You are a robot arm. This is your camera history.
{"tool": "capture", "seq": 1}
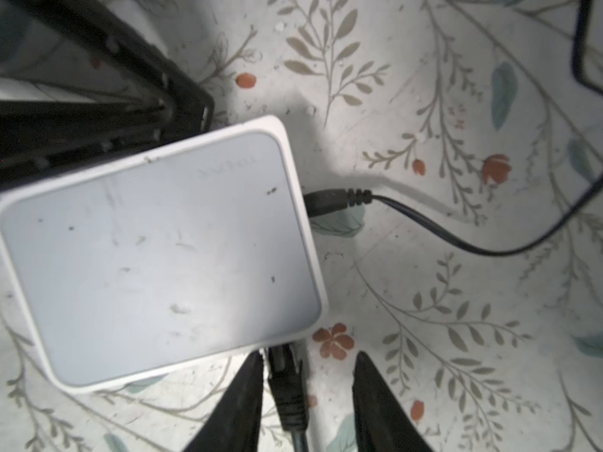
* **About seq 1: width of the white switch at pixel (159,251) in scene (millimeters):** 69
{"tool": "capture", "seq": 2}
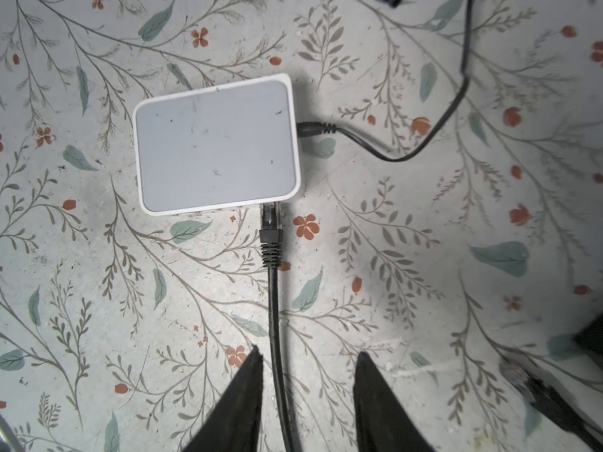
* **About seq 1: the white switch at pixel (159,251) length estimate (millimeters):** 104
